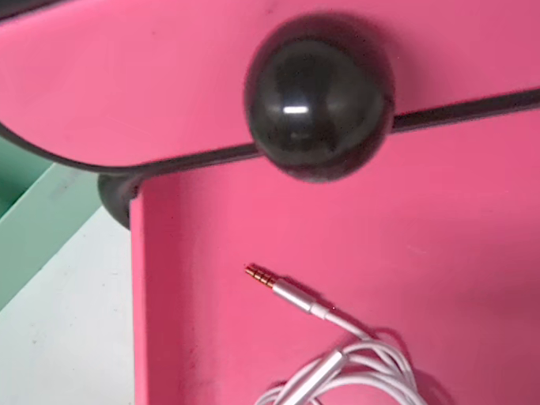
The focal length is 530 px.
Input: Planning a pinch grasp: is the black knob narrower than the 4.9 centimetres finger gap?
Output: yes
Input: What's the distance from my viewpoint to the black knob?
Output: From the viewpoint of this photo, the black knob is 10.2 centimetres away.
